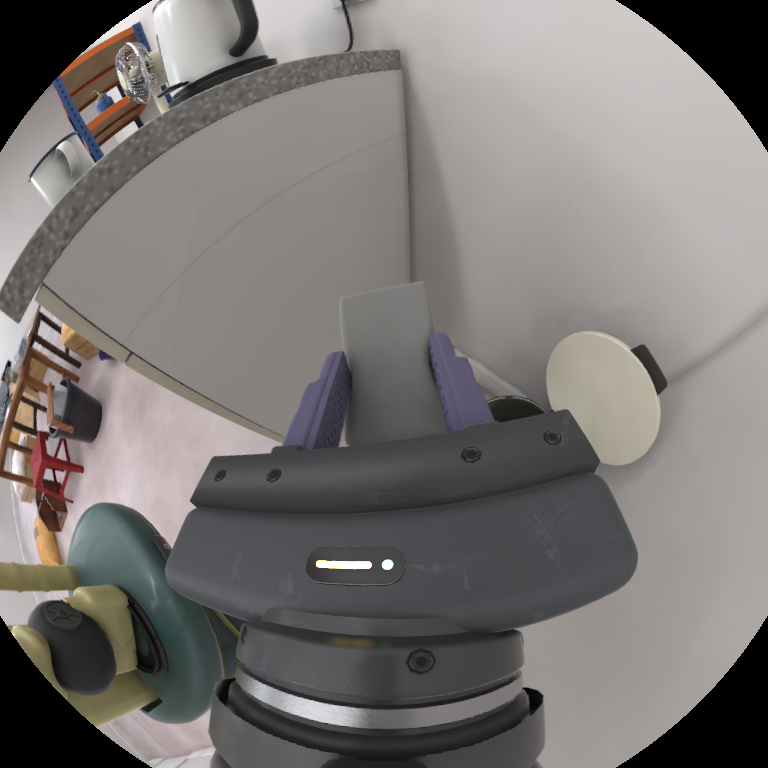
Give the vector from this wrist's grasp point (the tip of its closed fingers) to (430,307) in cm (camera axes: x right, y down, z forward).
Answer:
(2.5, -3.1, 0.6)

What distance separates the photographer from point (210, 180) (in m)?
0.181

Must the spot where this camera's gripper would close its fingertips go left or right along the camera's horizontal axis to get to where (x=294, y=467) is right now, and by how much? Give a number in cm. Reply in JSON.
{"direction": "left", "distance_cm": 2.6}

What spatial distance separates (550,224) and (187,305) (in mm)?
528

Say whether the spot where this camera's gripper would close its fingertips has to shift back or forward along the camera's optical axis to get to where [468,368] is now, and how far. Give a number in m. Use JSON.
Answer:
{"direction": "back", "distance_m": 0.044}

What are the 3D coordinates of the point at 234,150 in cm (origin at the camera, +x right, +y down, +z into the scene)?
(-15.6, -24.4, 17.6)

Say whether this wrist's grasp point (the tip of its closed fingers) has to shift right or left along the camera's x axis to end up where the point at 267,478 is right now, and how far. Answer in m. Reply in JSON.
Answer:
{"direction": "left", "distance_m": 0.034}

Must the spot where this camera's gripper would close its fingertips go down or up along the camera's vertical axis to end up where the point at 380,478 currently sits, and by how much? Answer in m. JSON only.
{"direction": "down", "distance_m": 0.036}

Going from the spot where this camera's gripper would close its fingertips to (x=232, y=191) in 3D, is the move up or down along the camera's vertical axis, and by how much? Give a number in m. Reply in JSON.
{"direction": "up", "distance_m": 0.197}

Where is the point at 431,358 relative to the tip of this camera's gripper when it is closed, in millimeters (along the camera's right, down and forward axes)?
(23, 1, -7)

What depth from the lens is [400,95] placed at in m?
0.252

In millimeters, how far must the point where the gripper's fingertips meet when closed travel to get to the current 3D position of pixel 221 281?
265

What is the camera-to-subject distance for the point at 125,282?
6.66 inches

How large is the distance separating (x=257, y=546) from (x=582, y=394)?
0.502 metres

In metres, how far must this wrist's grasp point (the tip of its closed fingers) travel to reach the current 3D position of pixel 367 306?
0.040

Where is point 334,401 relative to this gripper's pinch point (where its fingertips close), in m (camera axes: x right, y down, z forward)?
(-0.025, 0.023, -0.031)

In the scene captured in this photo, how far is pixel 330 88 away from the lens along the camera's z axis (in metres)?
0.184

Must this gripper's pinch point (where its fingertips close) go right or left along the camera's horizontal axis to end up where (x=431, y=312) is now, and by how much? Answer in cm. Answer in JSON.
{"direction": "right", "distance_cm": 2.6}

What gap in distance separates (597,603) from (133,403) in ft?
5.961

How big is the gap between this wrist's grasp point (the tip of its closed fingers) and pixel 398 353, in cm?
0.6
